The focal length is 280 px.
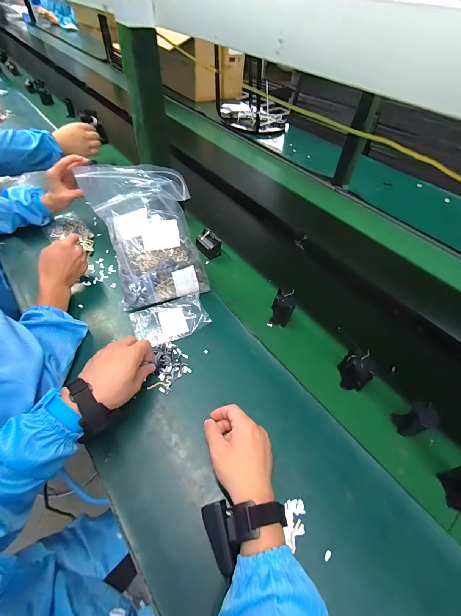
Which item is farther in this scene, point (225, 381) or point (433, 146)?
point (433, 146)

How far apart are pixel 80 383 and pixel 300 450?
0.33m

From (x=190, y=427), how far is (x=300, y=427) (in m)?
0.17

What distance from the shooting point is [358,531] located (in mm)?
377

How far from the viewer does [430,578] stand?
0.35 metres

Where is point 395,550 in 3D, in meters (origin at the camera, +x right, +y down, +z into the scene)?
(0.215, 0.315, 0.366)

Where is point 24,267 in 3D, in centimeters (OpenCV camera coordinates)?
(-48.5, -9.5, 66.4)

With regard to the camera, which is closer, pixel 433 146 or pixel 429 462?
pixel 429 462

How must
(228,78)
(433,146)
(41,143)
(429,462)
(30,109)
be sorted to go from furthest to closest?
(228,78), (30,109), (433,146), (41,143), (429,462)

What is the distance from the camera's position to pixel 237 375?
50.9 cm

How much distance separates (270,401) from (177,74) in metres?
1.54

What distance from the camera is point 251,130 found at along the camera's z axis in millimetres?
1275

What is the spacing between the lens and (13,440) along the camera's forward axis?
1.094ft

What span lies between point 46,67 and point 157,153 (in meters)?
1.92

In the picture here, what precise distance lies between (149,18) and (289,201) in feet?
3.34

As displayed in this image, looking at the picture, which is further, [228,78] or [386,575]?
[228,78]

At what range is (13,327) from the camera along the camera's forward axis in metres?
0.42

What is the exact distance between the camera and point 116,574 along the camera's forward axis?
1.396 feet

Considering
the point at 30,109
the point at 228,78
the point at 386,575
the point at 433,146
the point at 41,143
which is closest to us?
the point at 386,575

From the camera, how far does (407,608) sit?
1.109ft

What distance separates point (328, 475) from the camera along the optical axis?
409 millimetres

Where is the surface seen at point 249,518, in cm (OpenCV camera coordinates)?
(2.1, 23.7, 31.7)

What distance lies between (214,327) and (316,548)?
364 millimetres
